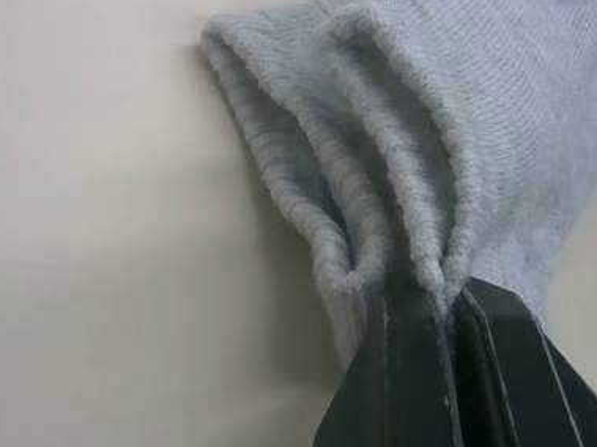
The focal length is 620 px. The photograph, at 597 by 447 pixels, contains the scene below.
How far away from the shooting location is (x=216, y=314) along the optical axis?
103 mm

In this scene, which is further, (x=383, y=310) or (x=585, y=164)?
(x=585, y=164)

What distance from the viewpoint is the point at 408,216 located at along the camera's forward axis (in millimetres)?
87

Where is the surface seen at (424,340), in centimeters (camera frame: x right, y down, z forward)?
(1.4, 1.3, 7.0)

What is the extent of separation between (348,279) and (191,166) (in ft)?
0.123

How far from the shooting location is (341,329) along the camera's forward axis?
0.094 meters

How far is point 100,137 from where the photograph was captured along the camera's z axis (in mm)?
107

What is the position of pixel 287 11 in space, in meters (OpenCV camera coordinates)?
(-0.002, -0.041, 0.124)

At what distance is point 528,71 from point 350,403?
7.7 cm

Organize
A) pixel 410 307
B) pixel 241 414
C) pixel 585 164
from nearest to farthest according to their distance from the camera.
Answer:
pixel 410 307
pixel 241 414
pixel 585 164

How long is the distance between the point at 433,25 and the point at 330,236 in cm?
3.9

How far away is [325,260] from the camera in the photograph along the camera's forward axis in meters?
0.095

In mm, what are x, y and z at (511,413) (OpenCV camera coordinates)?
(22, 19, 61)

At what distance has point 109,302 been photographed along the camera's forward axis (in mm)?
97

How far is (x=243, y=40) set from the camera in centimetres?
11.5

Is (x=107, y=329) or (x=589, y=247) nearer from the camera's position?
(x=107, y=329)

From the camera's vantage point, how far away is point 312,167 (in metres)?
0.110

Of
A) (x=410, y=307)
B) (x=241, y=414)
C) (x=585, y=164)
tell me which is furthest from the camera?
(x=585, y=164)

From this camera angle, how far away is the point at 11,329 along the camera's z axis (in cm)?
9.0

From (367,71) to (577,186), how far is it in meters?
0.066

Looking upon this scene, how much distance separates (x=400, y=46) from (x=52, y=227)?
0.059m

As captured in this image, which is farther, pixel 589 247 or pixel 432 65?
pixel 589 247
